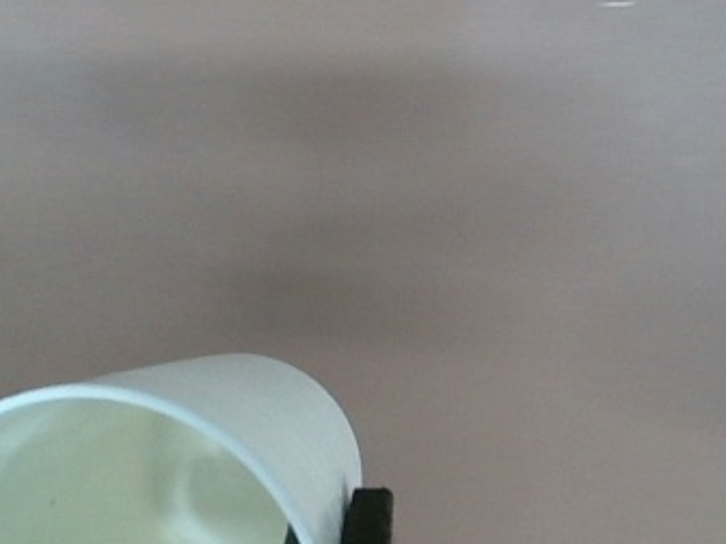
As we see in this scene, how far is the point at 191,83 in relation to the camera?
1.161ft

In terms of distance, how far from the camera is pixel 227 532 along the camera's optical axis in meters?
0.211

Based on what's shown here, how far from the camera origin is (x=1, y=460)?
16.7 centimetres

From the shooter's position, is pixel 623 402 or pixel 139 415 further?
pixel 623 402

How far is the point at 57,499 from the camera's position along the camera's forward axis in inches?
7.26

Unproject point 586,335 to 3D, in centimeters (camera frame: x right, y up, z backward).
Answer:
(9.3, -2.6, -34.4)

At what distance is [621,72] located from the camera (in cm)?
31.8

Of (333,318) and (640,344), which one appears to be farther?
(333,318)

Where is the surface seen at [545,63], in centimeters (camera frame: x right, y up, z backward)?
(7.2, 8.2, -32.3)

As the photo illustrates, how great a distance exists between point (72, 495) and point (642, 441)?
0.797 feet

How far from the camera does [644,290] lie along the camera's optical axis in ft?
1.099

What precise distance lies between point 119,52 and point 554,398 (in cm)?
23.6

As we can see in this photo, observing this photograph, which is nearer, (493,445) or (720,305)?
(720,305)

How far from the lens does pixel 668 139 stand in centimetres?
32.0

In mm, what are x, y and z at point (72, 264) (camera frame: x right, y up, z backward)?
(-131, 4, -384)

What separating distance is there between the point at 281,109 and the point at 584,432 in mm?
186

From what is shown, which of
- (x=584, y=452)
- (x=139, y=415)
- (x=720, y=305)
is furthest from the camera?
(x=584, y=452)

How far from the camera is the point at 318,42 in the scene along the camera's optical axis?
0.339 meters

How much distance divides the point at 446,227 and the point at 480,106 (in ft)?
0.169

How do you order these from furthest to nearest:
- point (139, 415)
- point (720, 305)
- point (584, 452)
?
point (584, 452) > point (720, 305) > point (139, 415)

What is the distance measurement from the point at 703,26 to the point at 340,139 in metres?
0.149

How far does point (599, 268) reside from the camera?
337 mm

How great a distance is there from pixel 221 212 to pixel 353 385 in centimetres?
9.4
